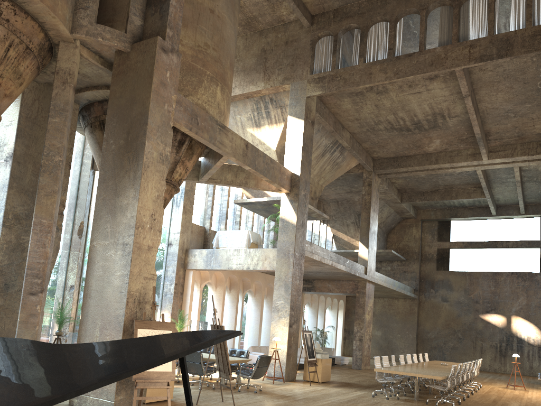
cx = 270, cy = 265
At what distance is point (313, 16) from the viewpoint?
48.9 ft

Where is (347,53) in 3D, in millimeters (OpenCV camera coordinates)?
(3080, -8516, 18601)

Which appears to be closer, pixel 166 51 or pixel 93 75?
pixel 166 51

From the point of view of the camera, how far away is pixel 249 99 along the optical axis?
16.2 meters

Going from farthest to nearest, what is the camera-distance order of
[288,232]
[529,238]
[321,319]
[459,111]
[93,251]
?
[529,238] → [321,319] → [459,111] → [288,232] → [93,251]

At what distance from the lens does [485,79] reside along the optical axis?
13802mm

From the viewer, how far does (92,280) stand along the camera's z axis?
8.06 metres

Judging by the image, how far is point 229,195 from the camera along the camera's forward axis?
18.7 meters

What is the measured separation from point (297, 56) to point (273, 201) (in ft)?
16.3

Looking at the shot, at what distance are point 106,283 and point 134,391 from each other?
1.93 metres

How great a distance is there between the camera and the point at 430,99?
1523 centimetres

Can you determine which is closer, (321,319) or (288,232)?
(288,232)

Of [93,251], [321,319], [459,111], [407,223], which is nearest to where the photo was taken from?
[93,251]

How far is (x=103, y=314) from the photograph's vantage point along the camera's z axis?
7785mm

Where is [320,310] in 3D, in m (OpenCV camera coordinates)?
(2.87, 2.57, 26.65)

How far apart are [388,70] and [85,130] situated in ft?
27.7

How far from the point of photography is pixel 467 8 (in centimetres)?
1278

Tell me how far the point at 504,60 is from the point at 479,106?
3.73m

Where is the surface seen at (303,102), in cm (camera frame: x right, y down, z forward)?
(104, -512, 1460)

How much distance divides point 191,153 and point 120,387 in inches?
249

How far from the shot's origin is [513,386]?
18.0 metres

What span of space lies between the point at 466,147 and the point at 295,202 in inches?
354

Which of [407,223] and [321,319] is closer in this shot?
[321,319]
